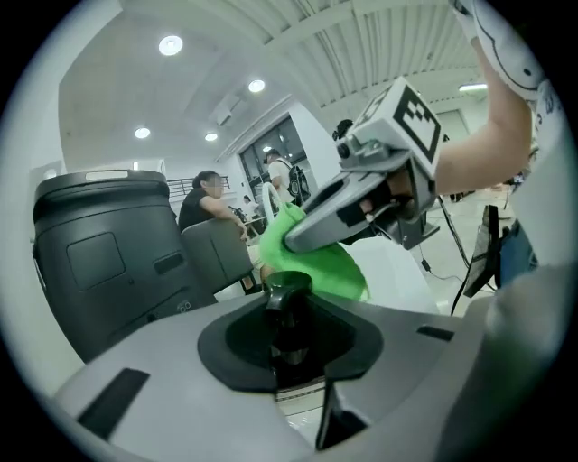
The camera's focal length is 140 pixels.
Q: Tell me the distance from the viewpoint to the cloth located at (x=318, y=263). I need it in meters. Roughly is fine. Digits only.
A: 0.13
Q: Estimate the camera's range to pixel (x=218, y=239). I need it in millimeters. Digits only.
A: 719
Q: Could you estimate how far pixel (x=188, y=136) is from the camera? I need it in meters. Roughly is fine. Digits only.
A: 3.83
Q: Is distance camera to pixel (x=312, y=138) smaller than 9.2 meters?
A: Yes
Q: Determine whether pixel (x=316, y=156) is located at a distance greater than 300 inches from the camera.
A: No
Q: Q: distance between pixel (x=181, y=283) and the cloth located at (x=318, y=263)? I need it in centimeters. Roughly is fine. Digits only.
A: 50
